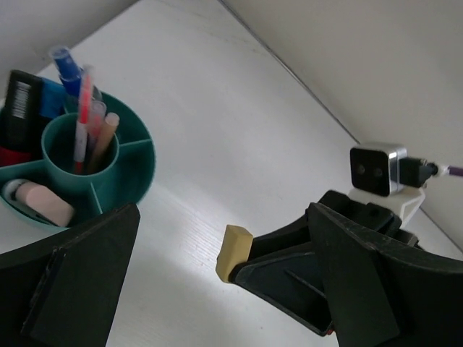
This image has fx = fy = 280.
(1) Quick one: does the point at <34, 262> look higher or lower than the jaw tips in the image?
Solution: lower
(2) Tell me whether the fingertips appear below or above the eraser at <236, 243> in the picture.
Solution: above
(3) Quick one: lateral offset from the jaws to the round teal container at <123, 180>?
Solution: 12.9 cm left
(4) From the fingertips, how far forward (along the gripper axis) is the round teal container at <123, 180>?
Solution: approximately 13.4 cm
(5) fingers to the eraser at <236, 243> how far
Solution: approximately 3.5 cm
